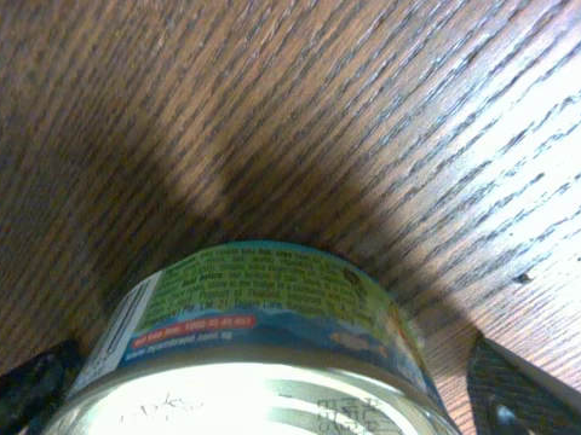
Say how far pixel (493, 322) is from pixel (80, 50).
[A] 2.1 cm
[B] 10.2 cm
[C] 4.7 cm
[B] 10.2 cm
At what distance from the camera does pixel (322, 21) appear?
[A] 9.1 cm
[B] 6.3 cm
[B] 6.3 cm
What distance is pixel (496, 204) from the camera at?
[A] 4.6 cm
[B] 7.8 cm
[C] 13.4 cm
[B] 7.8 cm
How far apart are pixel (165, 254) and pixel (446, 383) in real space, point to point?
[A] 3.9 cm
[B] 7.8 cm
[B] 7.8 cm
